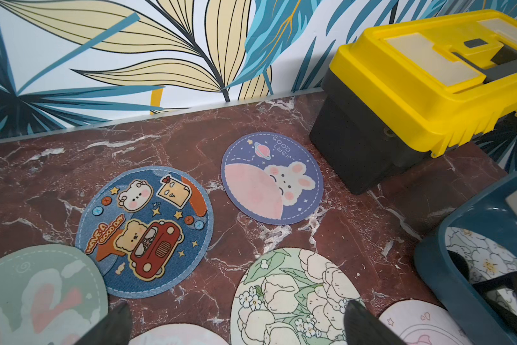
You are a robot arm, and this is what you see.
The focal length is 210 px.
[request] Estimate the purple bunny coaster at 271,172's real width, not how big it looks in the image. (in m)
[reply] I'd put it at 0.177 meters.
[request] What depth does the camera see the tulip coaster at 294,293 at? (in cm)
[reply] I'd estimate 27.8 centimeters.
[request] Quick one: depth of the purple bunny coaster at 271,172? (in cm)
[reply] I'd estimate 37.1 centimeters.
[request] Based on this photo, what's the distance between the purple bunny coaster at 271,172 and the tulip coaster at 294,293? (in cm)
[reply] Around 18.0 centimeters, point to point.
